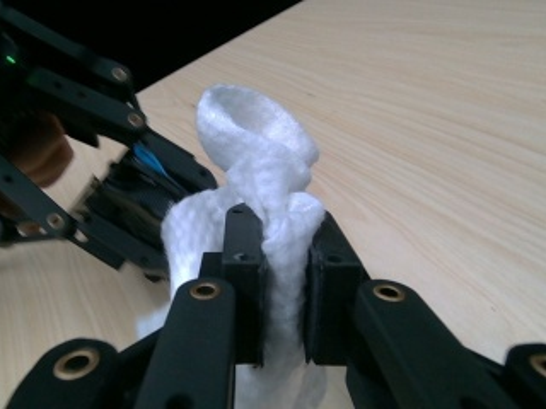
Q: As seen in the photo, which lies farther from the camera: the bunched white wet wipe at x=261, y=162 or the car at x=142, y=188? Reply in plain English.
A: Looks like the car.
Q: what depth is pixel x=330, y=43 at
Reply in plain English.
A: Maybe 440 millimeters.
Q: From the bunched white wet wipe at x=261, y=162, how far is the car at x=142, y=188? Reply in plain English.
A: The distance is about 74 millimeters.
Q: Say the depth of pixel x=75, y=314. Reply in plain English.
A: 239 millimeters from the camera.
